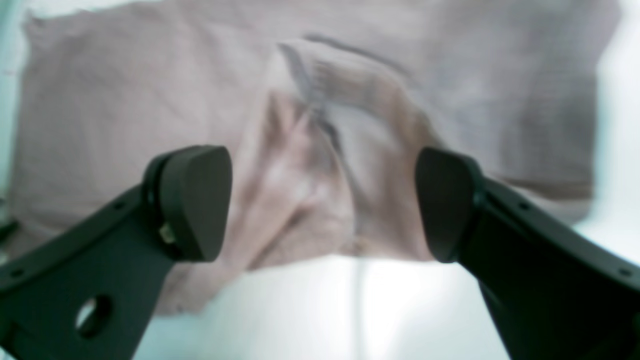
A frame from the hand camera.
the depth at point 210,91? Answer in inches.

Approximately 11 inches.

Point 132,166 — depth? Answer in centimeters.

30 centimeters from the camera.

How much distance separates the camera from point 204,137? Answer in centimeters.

Around 27 centimeters.

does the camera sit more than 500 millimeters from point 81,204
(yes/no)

No.

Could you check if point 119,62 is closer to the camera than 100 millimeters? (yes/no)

No.

